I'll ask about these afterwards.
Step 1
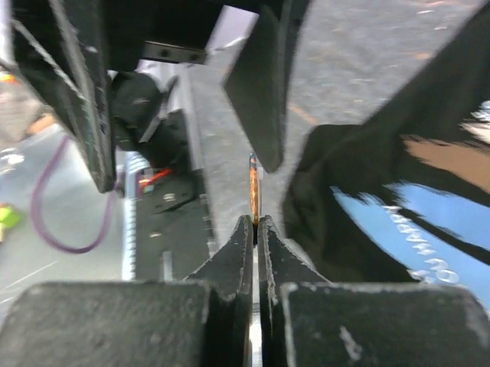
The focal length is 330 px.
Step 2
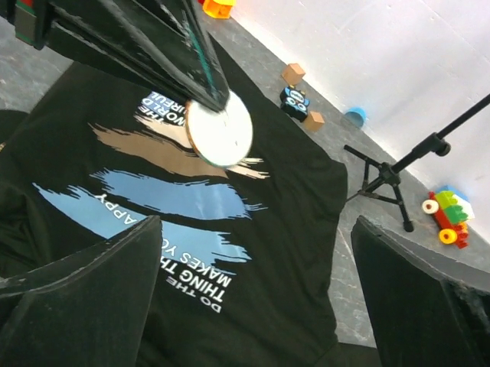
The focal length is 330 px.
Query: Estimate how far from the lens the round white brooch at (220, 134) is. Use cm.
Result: About 16.8 cm.
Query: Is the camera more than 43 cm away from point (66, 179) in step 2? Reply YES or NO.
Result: NO.
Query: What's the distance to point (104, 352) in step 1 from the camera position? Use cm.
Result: About 3.1 cm.
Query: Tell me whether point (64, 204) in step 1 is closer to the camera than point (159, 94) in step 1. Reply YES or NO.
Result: NO.
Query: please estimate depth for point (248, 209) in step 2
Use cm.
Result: About 41.2 cm.
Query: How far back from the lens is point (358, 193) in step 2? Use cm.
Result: About 51.6 cm.
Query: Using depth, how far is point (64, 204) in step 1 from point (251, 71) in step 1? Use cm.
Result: About 49.8 cm.
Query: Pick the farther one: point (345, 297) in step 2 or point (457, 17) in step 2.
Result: Point (457, 17) in step 2.
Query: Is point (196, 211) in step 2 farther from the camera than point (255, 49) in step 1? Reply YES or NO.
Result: YES.
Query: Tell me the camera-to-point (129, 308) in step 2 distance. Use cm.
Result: About 11.2 cm.
